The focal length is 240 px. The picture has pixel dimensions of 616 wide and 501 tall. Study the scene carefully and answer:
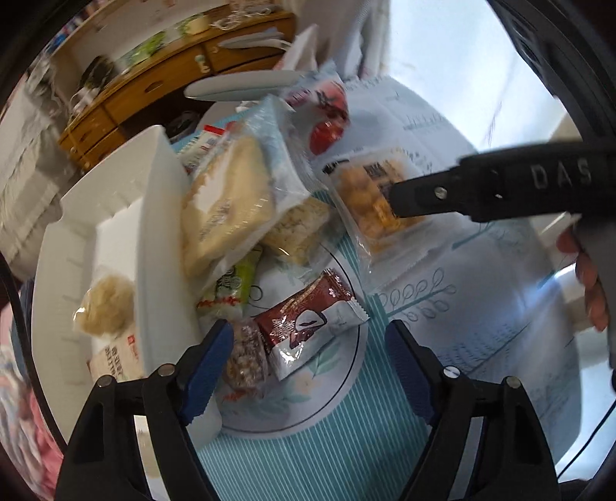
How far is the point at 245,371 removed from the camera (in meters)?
0.152

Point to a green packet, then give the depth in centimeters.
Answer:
(235, 285), 18.8 centimeters

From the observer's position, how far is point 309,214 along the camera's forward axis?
193mm

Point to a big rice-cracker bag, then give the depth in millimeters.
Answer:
(227, 208), 149 millimeters

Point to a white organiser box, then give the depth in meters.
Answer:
[116, 231], 0.257 meters

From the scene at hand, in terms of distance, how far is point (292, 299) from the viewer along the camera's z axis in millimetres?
185

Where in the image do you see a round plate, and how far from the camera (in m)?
(327,401), 0.162 m

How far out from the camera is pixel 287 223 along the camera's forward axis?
7.44 inches

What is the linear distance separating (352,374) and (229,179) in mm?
172

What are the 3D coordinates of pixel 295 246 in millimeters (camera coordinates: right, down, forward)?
(-9, -11, 183)

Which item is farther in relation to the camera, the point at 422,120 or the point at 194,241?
the point at 422,120

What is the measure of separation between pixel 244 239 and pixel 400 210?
0.322ft

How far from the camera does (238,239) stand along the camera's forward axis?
0.151m

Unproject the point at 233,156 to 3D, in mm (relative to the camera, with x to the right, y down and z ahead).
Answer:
(-54, -78, 158)

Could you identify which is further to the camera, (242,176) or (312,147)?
(312,147)

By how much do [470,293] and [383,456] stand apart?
0.528ft

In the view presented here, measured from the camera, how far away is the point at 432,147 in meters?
0.241

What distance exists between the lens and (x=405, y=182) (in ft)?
0.349

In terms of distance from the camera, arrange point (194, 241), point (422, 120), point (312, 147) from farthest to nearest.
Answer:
point (422, 120) → point (312, 147) → point (194, 241)

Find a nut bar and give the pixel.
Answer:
(246,358)

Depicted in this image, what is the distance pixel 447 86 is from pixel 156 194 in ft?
1.296

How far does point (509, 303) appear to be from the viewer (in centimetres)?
16.6

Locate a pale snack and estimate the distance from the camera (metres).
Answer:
(104, 305), 0.164 metres
